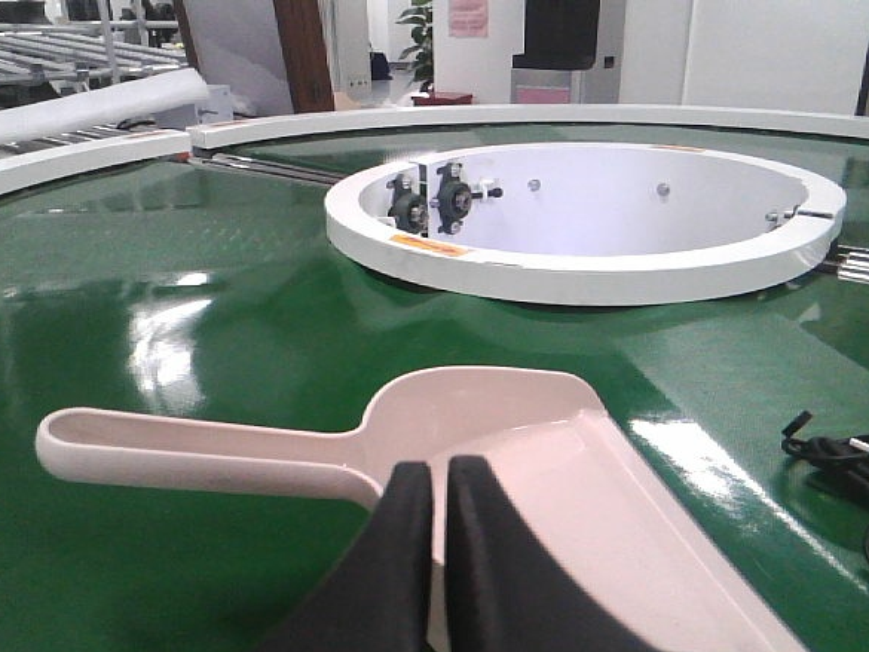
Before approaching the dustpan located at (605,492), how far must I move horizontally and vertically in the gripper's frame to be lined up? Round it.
To center the dustpan located at (605,492) on the tool axis, the gripper moves 9cm to the right and 15cm down.
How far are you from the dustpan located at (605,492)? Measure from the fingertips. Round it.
From the end effector fingertips to the dustpan located at (605,492) it is 29cm.
